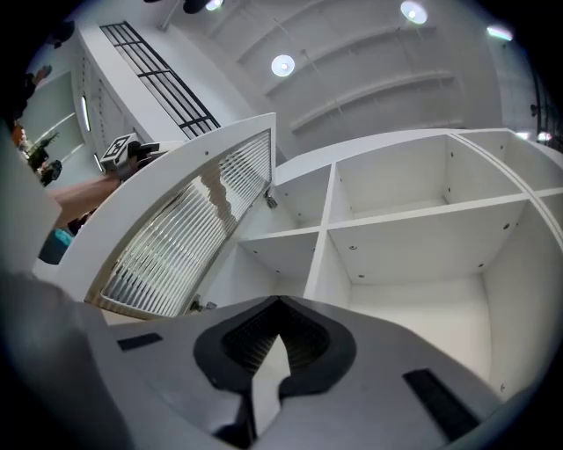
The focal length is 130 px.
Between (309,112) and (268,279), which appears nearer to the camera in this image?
(268,279)

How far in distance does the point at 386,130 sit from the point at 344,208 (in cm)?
360.4

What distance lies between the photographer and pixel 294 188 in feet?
1.80

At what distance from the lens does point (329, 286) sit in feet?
0.67

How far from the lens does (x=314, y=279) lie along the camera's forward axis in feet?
0.57

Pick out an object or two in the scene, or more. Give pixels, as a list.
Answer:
- open door (194, 229)

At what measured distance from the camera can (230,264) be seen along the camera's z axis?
0.36 meters

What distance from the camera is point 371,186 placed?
411mm

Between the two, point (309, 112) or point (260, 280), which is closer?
point (260, 280)

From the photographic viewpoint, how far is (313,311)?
72 millimetres

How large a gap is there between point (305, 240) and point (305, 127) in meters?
3.62

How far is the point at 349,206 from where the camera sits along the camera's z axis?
46.1cm

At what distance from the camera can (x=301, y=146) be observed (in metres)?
3.21

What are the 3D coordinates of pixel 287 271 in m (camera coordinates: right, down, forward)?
(0.020, 0.145, 0.437)

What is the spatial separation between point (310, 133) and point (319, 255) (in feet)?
12.07

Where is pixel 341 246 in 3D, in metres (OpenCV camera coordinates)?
(0.115, 0.035, 0.239)

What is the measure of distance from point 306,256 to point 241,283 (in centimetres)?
22.3

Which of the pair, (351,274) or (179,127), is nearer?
(351,274)
